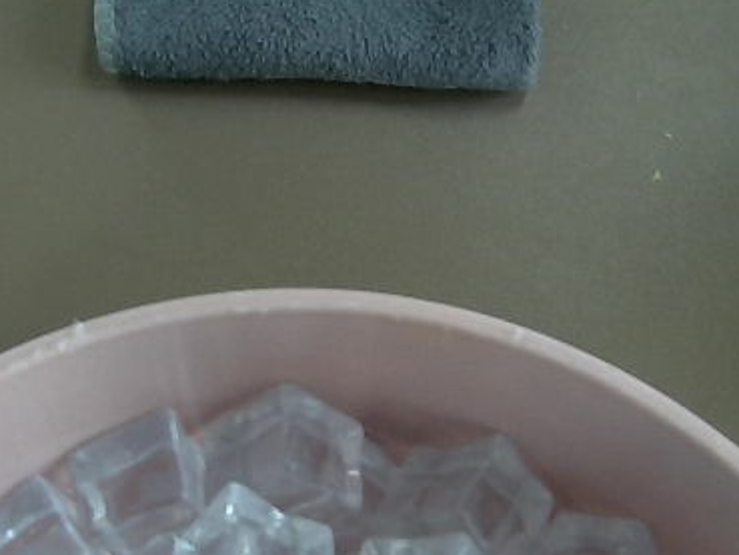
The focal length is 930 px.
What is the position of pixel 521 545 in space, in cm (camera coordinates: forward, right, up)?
(16.9, 2.8, -5.0)

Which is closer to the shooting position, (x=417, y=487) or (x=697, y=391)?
(x=417, y=487)

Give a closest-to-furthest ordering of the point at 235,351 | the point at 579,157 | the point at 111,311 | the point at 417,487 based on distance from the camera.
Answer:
the point at 235,351
the point at 417,487
the point at 111,311
the point at 579,157

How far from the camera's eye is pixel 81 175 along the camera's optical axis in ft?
0.845

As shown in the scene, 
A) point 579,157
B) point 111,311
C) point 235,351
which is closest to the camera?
point 235,351

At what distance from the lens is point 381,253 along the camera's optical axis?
254 mm

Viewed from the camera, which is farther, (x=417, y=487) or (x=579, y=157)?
(x=579, y=157)

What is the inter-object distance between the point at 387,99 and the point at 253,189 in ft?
0.154

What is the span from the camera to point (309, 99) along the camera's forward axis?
0.882ft

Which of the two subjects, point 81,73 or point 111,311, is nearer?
point 111,311

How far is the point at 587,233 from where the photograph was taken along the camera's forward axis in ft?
0.852

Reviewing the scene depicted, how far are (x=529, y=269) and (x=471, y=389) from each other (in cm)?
10.2

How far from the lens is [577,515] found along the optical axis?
0.171 meters

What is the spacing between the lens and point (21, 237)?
0.251 meters

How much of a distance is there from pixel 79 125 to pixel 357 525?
0.150 metres

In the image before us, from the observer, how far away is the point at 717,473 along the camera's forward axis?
14.1 centimetres

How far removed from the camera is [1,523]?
159 millimetres

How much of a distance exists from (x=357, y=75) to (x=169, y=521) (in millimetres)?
145

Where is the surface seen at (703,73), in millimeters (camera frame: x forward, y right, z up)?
(279, 97, 59)

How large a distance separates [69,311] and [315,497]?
0.106 meters

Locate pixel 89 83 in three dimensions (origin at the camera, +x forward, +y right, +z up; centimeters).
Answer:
(26.7, -8.0, 5.5)

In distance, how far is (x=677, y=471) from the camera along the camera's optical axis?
0.147 metres

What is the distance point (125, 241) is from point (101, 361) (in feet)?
0.365
